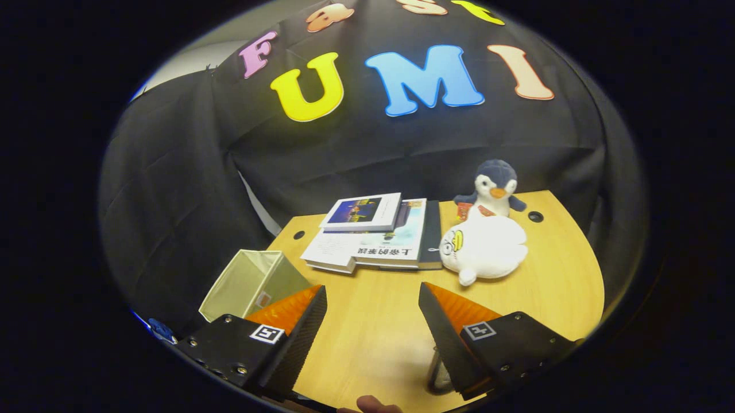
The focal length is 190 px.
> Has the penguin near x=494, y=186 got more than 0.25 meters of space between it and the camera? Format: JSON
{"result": true}
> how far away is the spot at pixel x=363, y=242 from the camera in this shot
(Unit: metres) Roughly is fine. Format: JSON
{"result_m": 0.48}
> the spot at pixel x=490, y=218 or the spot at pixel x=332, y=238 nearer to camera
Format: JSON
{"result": "spot at pixel x=490, y=218"}
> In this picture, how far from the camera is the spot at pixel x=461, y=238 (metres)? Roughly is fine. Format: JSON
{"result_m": 0.35}
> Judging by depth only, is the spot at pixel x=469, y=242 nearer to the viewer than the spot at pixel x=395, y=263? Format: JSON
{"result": true}
